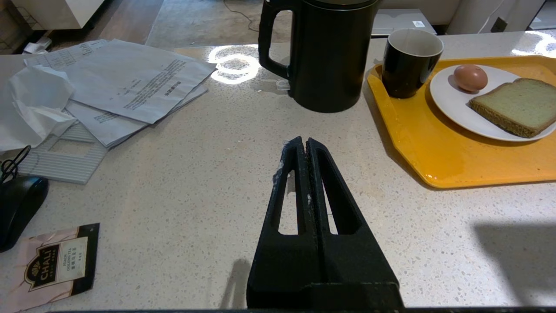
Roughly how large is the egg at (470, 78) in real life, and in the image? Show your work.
Physical size ≈ 4.9 cm
Opposite edges: (470, 64), (470, 91)
Size in the image = 91 − 64 = 27 px
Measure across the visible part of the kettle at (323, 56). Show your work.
Physical size ≈ 17.6 cm
Opposite edges: (259, 56), (366, 56)
Size in the image = 366 − 259 = 107 px
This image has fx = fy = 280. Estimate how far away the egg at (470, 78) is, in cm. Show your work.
Depth = focal length × physical size / size in the image = 280 × 4.9 / 27 = 50.8 cm
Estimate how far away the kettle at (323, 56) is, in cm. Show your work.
Depth = focal length × physical size / size in the image = 280 × 17.6 / 107 = 46.1 cm
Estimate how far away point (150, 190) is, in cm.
41.1
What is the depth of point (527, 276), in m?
0.329
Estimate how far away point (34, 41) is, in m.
2.288
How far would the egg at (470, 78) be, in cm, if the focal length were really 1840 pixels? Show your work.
Depth = focal length × physical size / size in the image = 1840 × 4.9 / 27 = 333.9 cm
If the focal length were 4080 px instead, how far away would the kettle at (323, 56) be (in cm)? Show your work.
Depth = focal length × physical size / size in the image = 4080 × 17.6 / 107 = 671.1 cm
